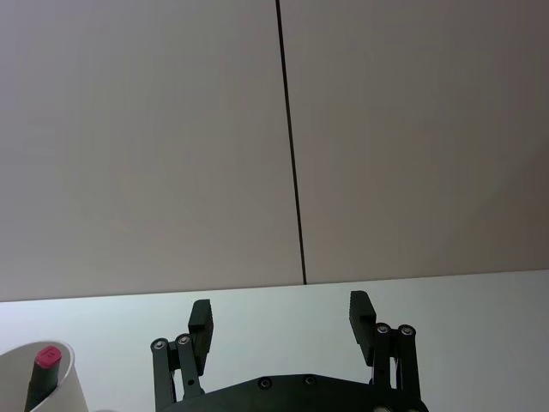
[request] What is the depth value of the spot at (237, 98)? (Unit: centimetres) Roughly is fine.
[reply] 42
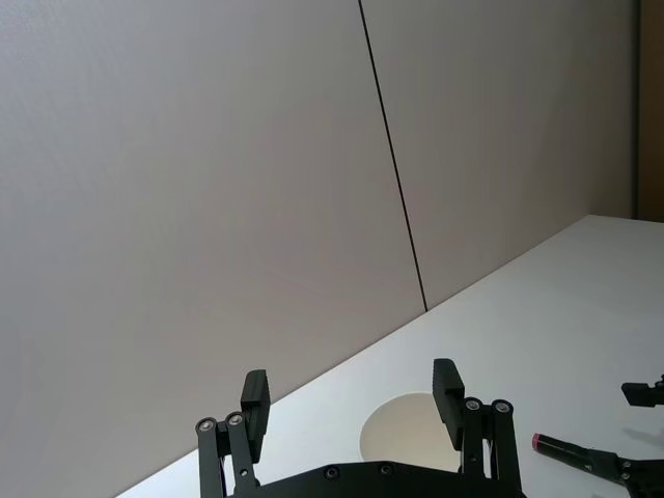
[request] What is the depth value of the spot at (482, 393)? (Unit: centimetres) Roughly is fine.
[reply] 46
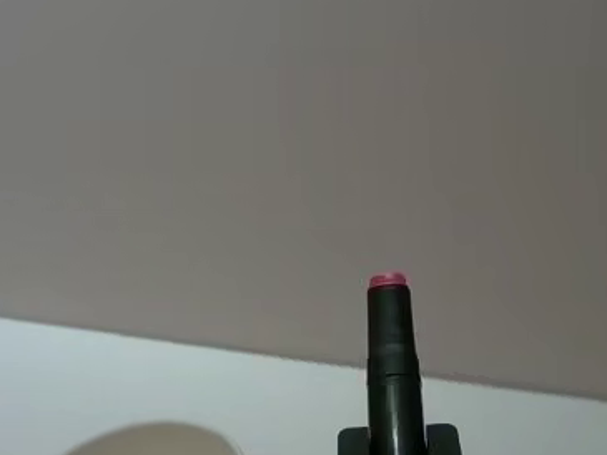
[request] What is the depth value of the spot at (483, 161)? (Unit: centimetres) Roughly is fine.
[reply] 45
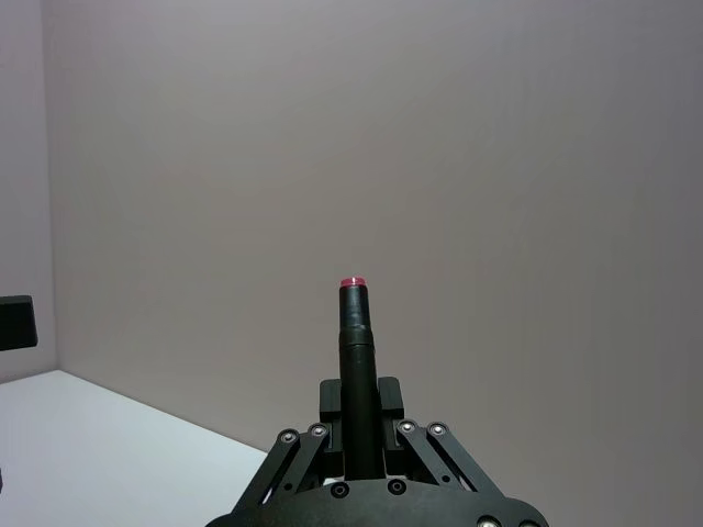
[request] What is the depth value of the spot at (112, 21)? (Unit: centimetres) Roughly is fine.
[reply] 64
